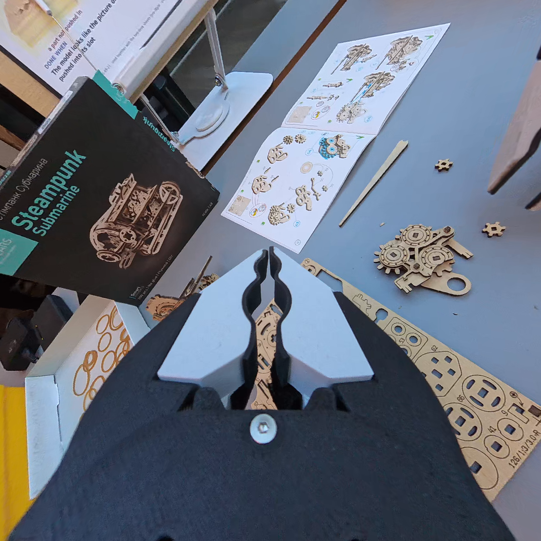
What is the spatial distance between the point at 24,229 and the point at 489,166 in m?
0.399

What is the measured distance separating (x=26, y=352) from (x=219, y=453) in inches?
21.44

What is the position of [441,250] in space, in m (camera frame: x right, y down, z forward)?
(0.124, -0.014, 0.165)

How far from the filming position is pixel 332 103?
0.941 feet

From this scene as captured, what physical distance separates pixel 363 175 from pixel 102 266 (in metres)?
0.306

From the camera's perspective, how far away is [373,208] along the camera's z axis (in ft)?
0.702

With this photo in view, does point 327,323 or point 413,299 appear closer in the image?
point 327,323

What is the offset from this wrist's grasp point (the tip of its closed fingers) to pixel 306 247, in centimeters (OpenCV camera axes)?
(3.8, -0.9, 7.9)

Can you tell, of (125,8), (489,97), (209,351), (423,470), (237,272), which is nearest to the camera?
(423,470)

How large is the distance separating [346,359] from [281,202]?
22.8 cm

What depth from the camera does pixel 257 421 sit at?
52 millimetres

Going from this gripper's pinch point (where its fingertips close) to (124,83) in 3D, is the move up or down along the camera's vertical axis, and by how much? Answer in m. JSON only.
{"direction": "up", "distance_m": 0.196}

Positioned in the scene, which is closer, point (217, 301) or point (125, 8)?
point (217, 301)

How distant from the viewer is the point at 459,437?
0.133 metres

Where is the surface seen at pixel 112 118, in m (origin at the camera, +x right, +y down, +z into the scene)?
(-0.145, -0.139, 0.208)

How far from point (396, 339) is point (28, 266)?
333 millimetres

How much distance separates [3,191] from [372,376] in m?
0.290

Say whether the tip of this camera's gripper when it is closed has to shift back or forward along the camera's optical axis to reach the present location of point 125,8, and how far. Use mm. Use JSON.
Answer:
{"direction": "forward", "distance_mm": 93}

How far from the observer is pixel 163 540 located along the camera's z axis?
0.122 ft

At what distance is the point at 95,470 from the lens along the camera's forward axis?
0.045m

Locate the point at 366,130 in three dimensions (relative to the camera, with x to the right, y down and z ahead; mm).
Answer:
(105, -153, 249)

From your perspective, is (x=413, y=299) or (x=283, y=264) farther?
(x=413, y=299)

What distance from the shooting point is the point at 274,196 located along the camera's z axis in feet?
0.908

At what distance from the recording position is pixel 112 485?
43 millimetres

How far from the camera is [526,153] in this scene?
0.409ft

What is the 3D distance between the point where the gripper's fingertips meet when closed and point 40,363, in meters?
0.412

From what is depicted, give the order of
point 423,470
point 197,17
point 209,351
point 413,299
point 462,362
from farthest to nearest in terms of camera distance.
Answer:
point 197,17 → point 413,299 → point 462,362 → point 209,351 → point 423,470
